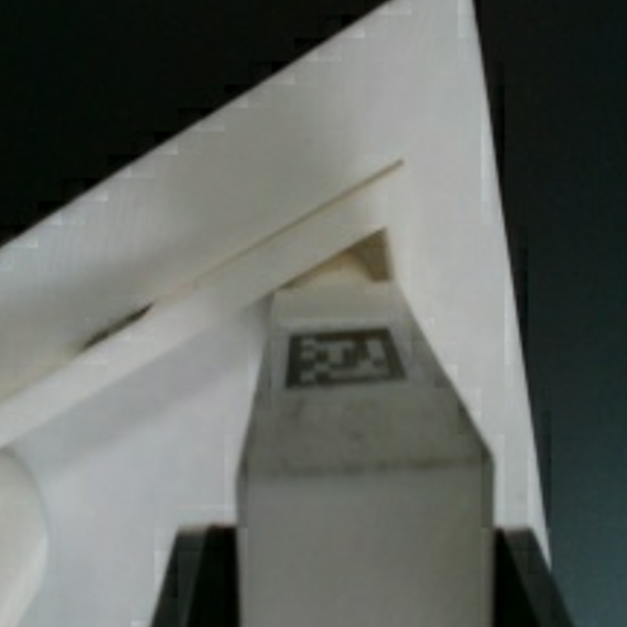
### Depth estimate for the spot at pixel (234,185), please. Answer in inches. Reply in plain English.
The range from the camera to the spot at pixel (234,185) is 4.5 in.

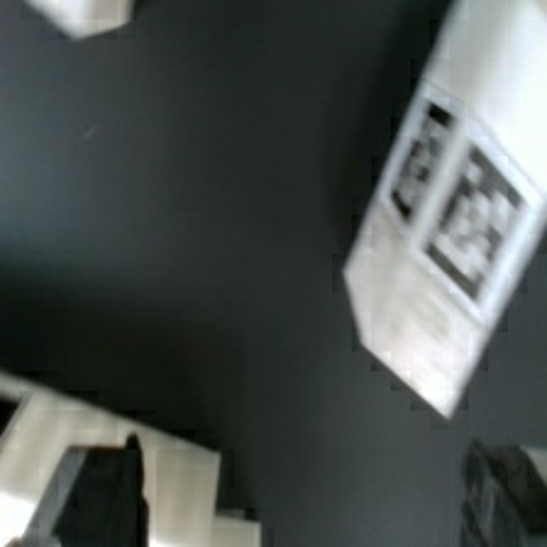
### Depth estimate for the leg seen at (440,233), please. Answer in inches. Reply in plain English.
The range from the camera to the leg seen at (440,233) is 4.1 in.

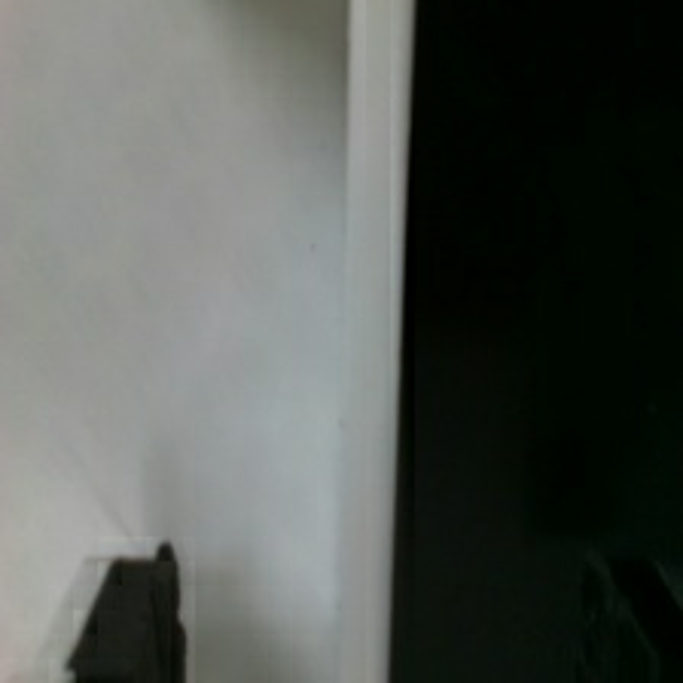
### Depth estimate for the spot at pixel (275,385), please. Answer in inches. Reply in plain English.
The range from the camera to the spot at pixel (275,385) is 3.9 in.

